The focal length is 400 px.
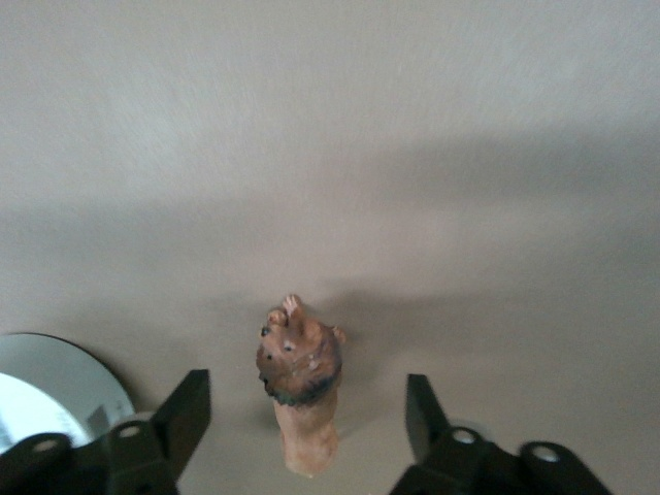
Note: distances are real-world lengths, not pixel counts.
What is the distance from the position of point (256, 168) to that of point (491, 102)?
113 mm

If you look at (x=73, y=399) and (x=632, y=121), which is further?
(x=73, y=399)

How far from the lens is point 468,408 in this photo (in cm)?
22.1

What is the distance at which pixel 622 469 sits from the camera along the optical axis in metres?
0.225

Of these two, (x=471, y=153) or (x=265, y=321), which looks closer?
(x=471, y=153)

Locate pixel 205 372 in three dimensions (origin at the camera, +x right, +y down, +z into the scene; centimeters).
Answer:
(-4.9, 4.7, 15.4)

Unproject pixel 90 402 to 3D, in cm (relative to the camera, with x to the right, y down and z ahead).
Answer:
(-13.0, 8.1, 21.3)

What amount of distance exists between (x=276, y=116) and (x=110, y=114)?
0.080m

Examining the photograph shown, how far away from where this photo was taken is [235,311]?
213mm

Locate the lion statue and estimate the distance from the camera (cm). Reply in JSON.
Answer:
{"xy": [301, 388], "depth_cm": 15.3}

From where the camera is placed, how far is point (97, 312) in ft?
0.713

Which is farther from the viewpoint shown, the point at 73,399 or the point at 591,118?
the point at 73,399

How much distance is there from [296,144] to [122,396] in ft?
0.576

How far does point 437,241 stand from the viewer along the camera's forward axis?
19.8 cm

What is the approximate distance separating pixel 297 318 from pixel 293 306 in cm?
1.2

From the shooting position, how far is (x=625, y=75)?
0.573 feet

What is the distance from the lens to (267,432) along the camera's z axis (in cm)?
23.2

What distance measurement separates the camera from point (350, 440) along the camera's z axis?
0.230 metres
